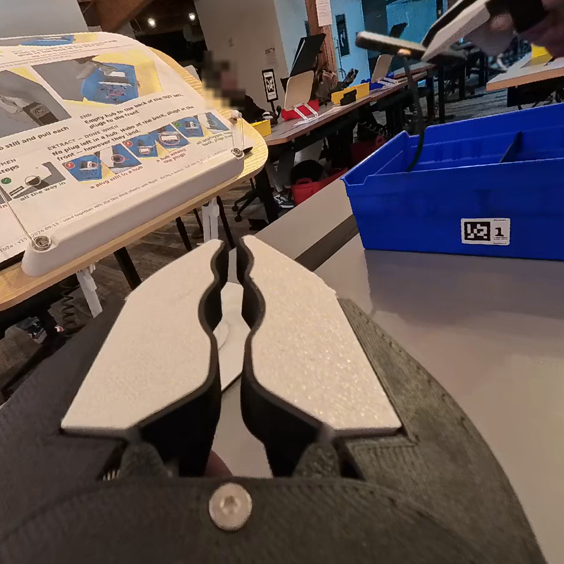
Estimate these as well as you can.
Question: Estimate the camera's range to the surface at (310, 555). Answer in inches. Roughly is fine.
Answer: 2 in.

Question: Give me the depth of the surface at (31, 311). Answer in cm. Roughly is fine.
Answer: It's 137 cm away.

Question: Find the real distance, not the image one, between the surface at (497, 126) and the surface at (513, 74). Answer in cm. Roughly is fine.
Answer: My estimate is 146 cm.

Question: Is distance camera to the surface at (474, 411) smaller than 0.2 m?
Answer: No

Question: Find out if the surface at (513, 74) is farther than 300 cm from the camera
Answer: No

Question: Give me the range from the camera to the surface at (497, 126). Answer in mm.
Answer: About 487 mm from the camera.

